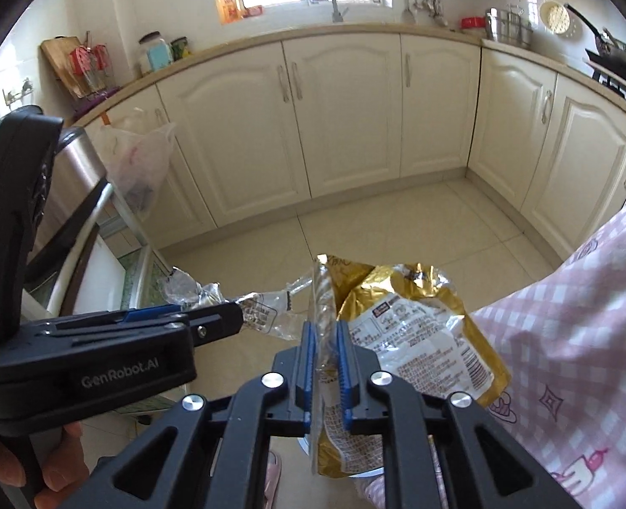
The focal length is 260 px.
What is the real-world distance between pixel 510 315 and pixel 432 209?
1027 mm

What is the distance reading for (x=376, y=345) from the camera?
4.65 inches

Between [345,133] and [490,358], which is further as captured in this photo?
[345,133]

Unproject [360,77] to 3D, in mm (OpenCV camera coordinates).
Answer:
(163, -638, 762)

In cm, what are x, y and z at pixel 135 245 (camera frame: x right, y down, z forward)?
(-56.8, -3.4, 68.7)

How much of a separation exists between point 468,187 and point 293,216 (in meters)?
0.923

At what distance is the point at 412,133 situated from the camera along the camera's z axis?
0.979 meters

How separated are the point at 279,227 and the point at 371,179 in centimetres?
46.5

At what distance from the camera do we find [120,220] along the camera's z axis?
591 mm

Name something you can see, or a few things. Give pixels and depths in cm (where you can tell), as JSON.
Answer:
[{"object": "clear wrappers", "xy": [259, 314]}, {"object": "gold snack bag", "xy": [410, 331], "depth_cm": 12.0}]

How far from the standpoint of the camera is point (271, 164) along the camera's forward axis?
3.124 feet

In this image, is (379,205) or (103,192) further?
(379,205)

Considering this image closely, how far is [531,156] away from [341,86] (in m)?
0.813

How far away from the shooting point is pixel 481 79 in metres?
0.790

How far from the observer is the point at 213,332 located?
0.113m

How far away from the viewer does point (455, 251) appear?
915 mm

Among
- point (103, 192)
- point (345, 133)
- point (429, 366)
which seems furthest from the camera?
point (345, 133)

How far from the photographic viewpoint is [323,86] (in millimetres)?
765
